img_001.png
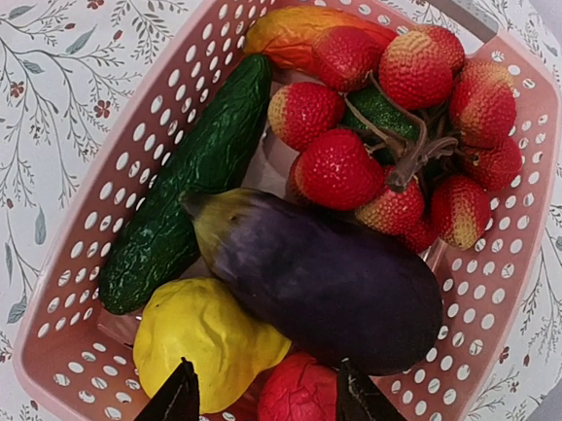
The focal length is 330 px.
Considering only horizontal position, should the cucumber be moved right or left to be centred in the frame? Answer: right
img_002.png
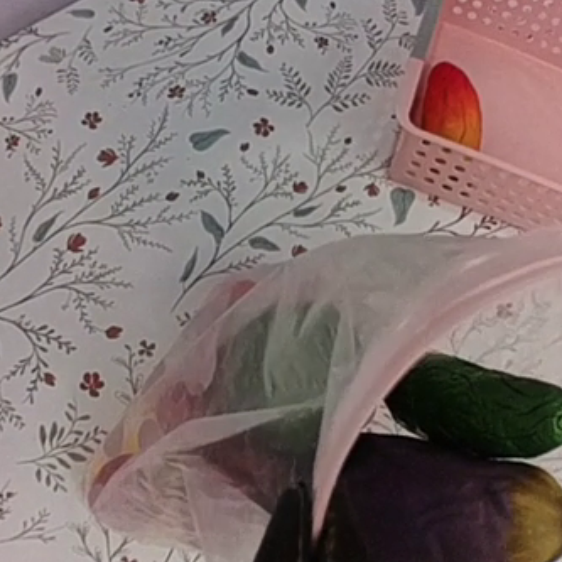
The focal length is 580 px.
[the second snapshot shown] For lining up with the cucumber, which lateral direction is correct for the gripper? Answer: right
